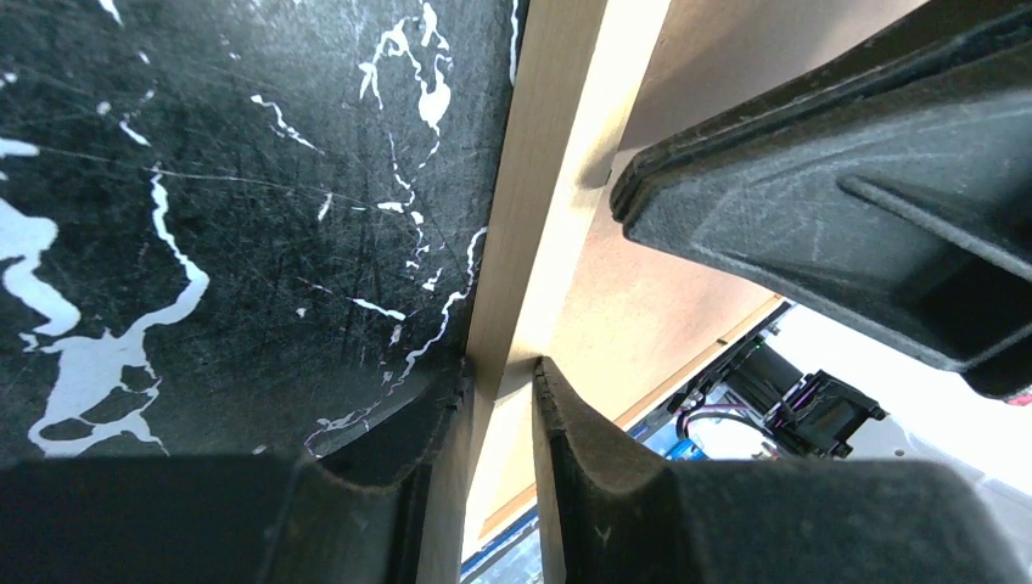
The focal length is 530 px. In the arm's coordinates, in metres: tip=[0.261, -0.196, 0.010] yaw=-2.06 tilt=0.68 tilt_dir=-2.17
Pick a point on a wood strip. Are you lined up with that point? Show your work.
Wood strip: at (589, 37)
Where the gripper would land if lowered straight down: (489, 349)
Error right in the picture ≈ 0.014 m
Error up in the picture ≈ 0.090 m
Picture right, in the arm's axes = (cos(yaw), sin(yaw)) = (cos(-2.06), sin(-2.06)) = (-0.470, -0.883)
Picture up, in the arm's axes = (-sin(yaw), cos(yaw)) = (0.883, -0.470)
Move = error right · picture right + error up · picture up = 0.014 · (-0.470, -0.883) + 0.090 · (0.883, -0.470) = (0.073, -0.055) m
Goal = tip + move = (0.261, -0.196) + (0.073, -0.055) = (0.334, -0.251) m
Distance to move = √(0.073² + (-0.055)²) = 0.091 m
Lined up (within 0.02 m)? 0.091 ≥ 0.02, so no
